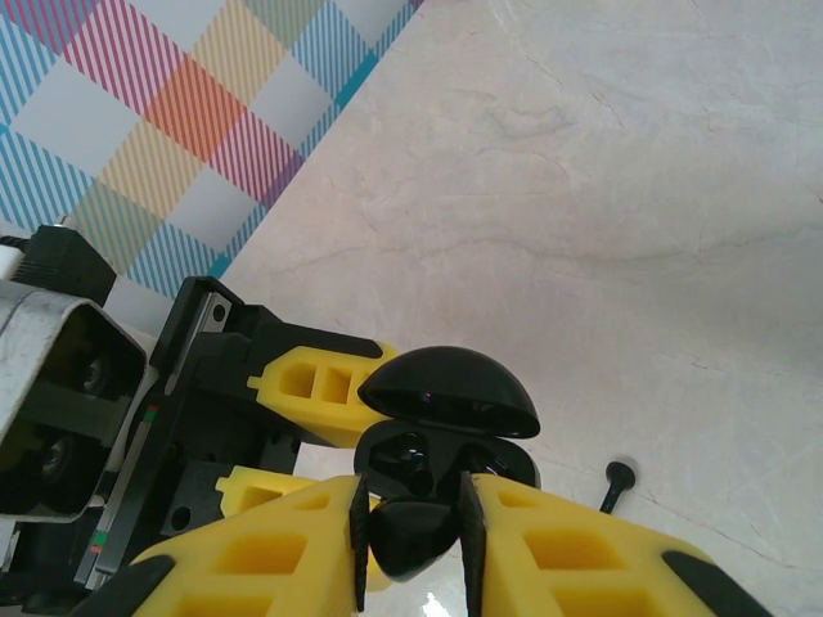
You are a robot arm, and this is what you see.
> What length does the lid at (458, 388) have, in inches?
1.6 in or so.
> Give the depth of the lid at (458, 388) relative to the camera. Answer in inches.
Maybe 4.7 in.
